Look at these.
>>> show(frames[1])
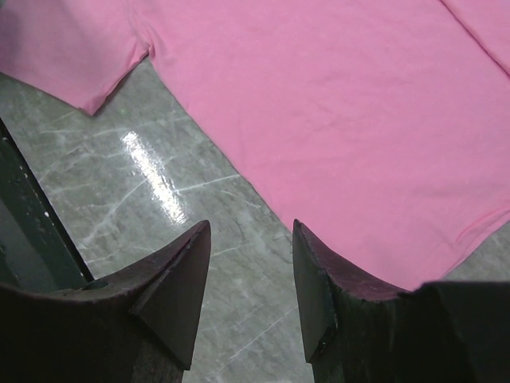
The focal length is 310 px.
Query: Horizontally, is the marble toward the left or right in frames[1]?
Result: left
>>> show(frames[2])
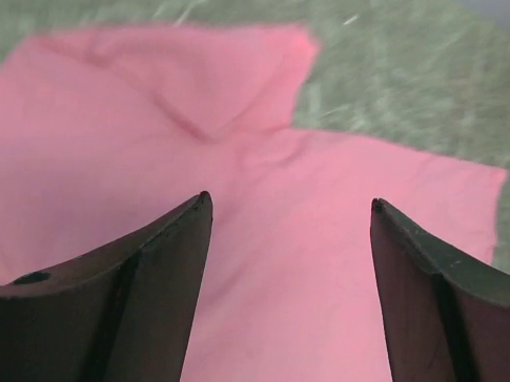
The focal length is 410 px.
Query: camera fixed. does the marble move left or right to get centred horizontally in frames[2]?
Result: left
